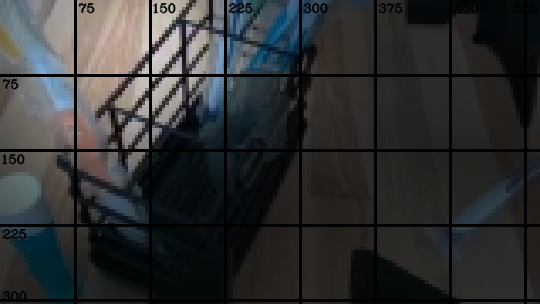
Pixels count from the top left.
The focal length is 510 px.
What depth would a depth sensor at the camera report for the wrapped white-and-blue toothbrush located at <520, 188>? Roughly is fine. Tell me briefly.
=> About 0.34 metres.
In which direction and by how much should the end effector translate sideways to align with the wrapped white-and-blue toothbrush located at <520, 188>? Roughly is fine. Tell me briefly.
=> From here, 0.17 metres right.
